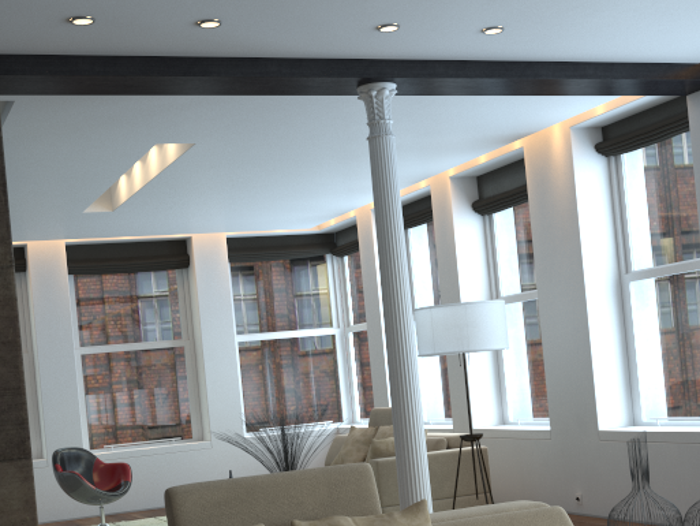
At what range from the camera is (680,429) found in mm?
8407

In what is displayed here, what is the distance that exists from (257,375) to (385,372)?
2030mm

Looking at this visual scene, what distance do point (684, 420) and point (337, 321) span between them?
6551mm

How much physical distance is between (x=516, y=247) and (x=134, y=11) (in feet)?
19.5

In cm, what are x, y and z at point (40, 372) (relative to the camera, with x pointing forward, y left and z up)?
(1293, 332, -117)

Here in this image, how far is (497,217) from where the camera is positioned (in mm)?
11200

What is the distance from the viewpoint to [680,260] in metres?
8.78

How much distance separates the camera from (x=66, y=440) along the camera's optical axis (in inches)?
510

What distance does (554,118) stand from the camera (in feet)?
29.3

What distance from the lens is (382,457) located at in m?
9.60

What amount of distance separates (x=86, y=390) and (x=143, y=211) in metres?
2.86

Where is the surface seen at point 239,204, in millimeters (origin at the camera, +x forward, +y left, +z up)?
(11666, 1057, 554)

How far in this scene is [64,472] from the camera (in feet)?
36.5

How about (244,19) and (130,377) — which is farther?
(130,377)

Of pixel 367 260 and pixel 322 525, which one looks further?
pixel 367 260

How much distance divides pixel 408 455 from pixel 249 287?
7.77 m

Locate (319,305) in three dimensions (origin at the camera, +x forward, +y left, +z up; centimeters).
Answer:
(1463, 36, -52)

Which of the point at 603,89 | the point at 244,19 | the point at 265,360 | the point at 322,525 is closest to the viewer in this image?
the point at 322,525

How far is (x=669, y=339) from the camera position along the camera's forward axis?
8858 millimetres

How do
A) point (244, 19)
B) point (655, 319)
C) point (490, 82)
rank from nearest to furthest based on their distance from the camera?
1. point (244, 19)
2. point (490, 82)
3. point (655, 319)

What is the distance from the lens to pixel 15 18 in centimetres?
551

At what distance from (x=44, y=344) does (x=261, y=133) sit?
18.1ft

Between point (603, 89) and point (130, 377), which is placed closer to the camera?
point (603, 89)
